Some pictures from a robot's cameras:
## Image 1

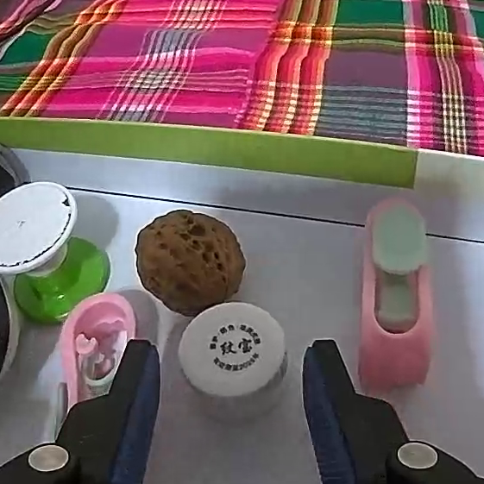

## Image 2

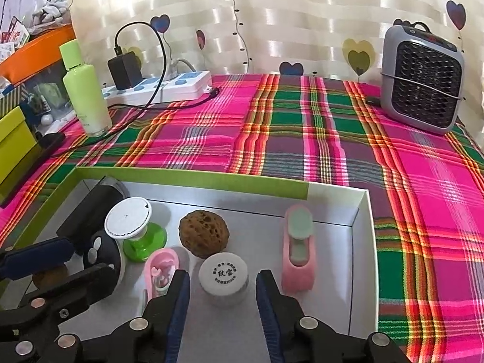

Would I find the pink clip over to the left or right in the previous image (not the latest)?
left
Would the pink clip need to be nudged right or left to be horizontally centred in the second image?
right
